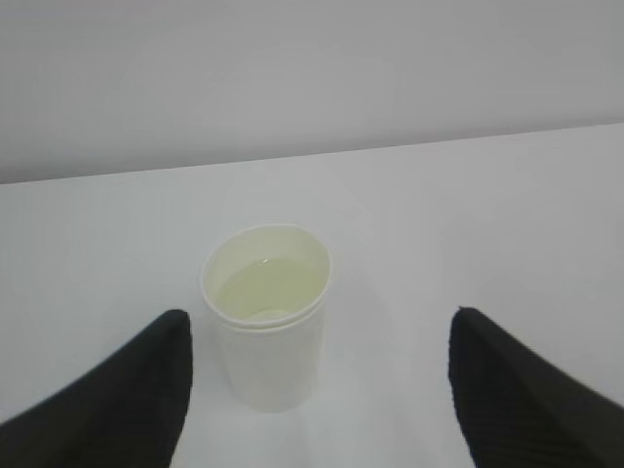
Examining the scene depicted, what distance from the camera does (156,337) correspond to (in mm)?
101

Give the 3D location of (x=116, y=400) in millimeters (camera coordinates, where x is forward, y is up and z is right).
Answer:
(80, -30, -32)

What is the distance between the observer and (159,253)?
0.392m

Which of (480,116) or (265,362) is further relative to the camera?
(480,116)

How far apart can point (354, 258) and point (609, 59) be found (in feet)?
1.375

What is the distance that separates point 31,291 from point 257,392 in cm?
20.5

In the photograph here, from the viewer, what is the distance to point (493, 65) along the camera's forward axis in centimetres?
53.6

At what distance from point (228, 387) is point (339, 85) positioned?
1.117 ft

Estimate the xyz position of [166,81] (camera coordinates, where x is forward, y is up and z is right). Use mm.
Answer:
(472, 134, -143)

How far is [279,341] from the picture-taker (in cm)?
22.9

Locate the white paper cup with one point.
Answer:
(265, 322)

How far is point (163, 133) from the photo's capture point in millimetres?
507

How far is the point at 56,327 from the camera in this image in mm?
328

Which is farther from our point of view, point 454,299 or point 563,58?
point 563,58

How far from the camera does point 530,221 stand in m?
0.424

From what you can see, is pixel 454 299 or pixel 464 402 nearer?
pixel 464 402

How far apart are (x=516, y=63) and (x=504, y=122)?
0.075 meters

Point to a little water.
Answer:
(265, 291)

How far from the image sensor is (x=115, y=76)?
0.459 m
